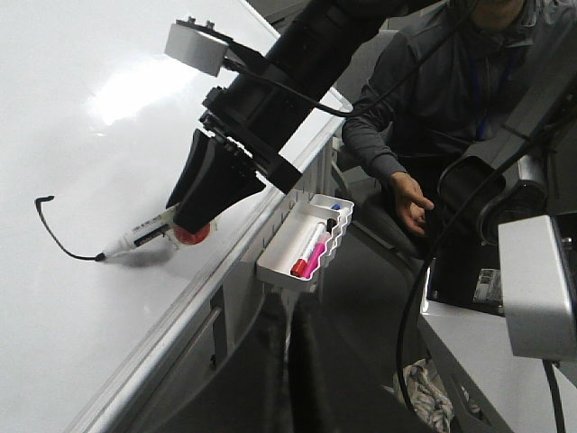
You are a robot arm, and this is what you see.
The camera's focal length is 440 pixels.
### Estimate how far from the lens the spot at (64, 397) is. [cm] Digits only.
26.6

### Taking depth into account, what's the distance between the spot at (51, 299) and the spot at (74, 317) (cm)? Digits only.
1.9

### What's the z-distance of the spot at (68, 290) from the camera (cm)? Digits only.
30.6

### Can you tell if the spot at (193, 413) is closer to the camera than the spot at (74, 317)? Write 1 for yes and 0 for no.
1

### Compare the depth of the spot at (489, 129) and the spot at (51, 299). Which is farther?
spot at (489, 129)

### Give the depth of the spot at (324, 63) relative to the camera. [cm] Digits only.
32.6

